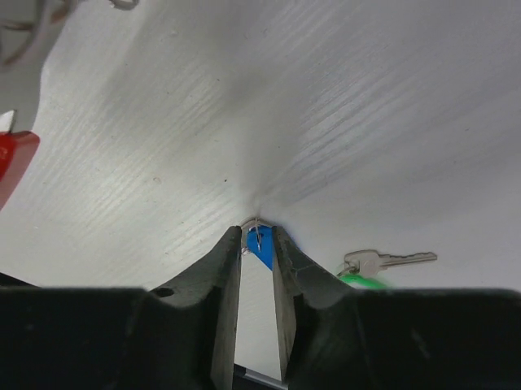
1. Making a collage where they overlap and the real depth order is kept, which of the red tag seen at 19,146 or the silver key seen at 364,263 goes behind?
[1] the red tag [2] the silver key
2
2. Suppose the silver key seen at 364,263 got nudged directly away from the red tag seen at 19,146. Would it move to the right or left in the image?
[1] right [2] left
1
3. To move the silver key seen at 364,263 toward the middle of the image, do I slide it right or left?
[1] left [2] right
1
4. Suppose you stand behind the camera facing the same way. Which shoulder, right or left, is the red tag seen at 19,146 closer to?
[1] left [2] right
1
